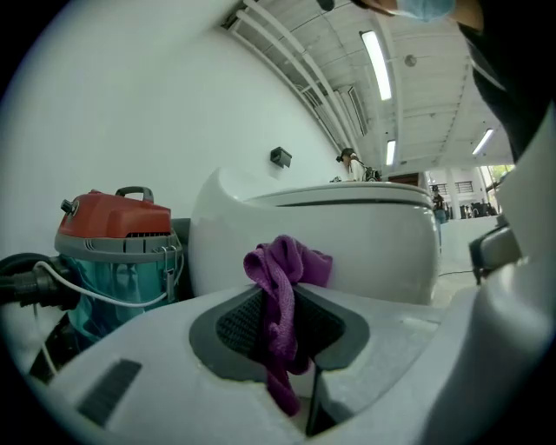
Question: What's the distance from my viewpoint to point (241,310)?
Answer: 7.4 cm

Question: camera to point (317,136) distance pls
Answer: 207.7 cm

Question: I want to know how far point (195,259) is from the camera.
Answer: 27.2 cm

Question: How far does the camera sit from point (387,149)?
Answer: 257.4 cm

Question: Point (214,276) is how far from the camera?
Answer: 22.3 cm

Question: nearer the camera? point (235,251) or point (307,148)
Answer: Point (235,251)

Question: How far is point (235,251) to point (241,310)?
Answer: 13.1 cm

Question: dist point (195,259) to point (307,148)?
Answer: 185.2 cm

